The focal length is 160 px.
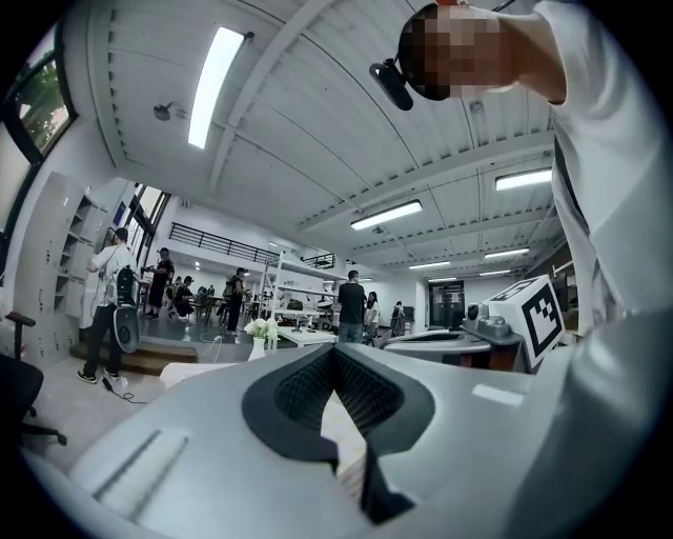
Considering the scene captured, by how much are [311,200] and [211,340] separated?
3313 mm

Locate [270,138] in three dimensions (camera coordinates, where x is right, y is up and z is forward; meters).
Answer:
(-0.698, 1.488, 1.479)

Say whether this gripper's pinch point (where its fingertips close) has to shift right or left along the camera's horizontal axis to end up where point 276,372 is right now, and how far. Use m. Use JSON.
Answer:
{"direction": "left", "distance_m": 0.033}

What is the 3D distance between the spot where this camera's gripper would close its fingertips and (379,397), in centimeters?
5.4

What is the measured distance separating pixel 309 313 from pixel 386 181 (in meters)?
2.525

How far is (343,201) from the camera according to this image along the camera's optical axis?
2639mm

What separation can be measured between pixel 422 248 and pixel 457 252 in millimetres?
1261

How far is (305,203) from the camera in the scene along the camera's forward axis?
277.6 centimetres

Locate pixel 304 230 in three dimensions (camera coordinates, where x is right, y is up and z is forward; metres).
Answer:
(-0.579, 0.792, 3.374)

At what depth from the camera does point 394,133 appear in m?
1.343

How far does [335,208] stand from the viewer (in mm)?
2760

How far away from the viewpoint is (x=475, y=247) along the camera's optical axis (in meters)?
3.605

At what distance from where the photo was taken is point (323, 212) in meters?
2.999

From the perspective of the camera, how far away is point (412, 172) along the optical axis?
1783 mm

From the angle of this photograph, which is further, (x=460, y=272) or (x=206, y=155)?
(x=460, y=272)

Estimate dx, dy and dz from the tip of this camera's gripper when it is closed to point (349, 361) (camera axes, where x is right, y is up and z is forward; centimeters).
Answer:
(0.4, -0.6, -2.1)

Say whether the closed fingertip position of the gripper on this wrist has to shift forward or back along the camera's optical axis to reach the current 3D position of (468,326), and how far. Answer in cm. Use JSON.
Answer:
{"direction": "forward", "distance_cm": 3.8}

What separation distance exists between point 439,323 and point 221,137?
6.499 meters

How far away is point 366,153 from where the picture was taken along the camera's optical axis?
166.1cm

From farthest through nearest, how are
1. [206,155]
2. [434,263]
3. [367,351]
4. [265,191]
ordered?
[434,263], [265,191], [206,155], [367,351]

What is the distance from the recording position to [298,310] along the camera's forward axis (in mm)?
3028

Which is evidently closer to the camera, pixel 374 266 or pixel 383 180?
pixel 383 180

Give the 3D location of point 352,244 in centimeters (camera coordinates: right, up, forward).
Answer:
(62.2, 61.6, 445.6)

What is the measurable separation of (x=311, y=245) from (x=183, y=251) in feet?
13.389

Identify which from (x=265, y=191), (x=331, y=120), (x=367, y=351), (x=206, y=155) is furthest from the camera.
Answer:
(x=265, y=191)

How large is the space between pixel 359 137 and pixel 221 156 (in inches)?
65.81
